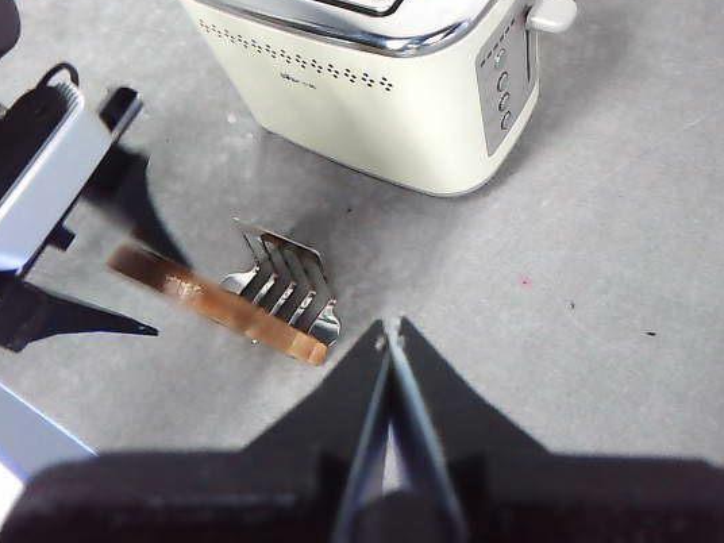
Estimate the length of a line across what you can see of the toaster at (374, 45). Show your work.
Real size ~ 23.6 cm
Endpoints: (210, 45), (536, 45)
Apparent size = 536 - 210 = 326 px
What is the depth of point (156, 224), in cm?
35.0
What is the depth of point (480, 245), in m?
0.47
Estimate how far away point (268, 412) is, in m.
0.44
